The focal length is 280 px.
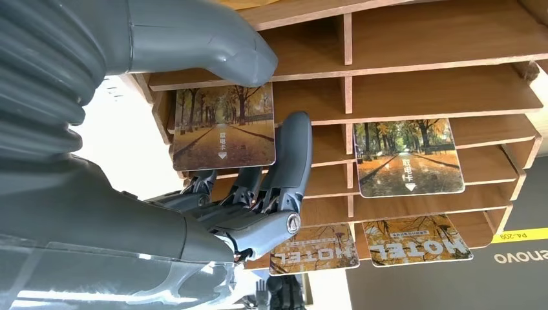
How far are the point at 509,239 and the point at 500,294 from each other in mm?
63

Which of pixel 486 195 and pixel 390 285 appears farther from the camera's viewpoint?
pixel 390 285

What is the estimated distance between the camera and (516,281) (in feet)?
0.821

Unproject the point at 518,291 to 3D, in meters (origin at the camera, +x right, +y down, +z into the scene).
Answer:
(0.217, 0.118, 0.244)

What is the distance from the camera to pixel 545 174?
324mm

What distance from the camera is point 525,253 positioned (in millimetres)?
266

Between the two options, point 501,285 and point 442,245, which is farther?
point 501,285

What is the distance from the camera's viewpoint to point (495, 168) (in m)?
0.170

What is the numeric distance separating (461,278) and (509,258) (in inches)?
2.05

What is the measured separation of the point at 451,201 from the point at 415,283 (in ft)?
0.425

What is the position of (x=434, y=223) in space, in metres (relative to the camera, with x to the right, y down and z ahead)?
(0.104, 0.042, 0.179)

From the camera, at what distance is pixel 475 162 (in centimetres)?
17.4

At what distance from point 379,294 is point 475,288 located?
85 mm

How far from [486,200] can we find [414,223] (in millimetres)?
48

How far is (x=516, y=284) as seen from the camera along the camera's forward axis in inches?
9.78

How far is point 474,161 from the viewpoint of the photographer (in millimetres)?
174

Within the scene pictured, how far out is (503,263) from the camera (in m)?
0.264

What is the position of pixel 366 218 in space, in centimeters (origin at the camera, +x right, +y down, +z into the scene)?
(6.3, 4.0, 18.6)

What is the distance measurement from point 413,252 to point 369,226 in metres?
0.031

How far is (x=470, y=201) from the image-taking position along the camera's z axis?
0.179m
